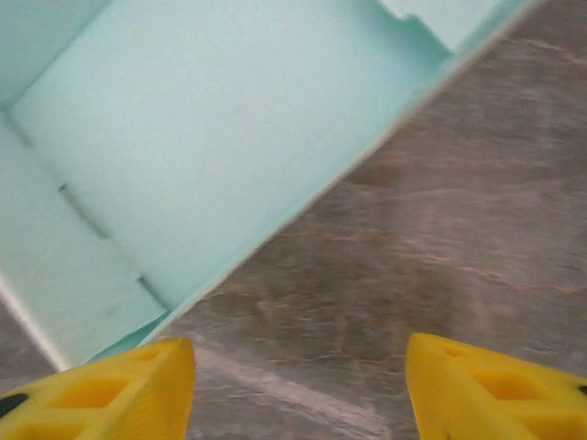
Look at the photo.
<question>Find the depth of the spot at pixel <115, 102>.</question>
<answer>Roughly 13 cm.</answer>
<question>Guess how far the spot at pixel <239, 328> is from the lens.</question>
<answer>12 cm.</answer>
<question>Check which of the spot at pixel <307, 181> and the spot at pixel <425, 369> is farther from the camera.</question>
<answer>It would be the spot at pixel <307, 181>.</answer>
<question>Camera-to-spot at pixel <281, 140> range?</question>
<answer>Estimated at 12 cm.</answer>
